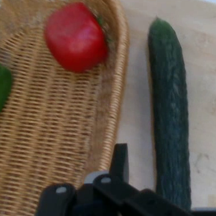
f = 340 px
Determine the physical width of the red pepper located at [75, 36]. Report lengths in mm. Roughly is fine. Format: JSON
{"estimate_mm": 61}
